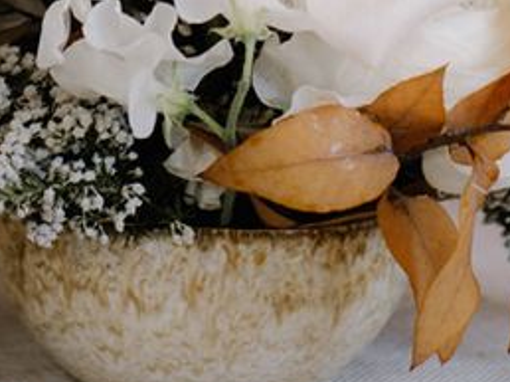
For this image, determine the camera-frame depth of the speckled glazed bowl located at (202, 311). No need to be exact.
932 mm.
